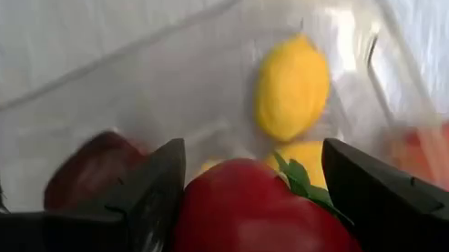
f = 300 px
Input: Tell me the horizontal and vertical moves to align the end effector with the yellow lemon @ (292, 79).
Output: right: 3.3 centimetres / up: 0.3 centimetres
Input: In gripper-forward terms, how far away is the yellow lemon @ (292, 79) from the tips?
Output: approximately 8.6 centimetres
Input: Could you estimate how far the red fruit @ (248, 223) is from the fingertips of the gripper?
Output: approximately 4.1 centimetres
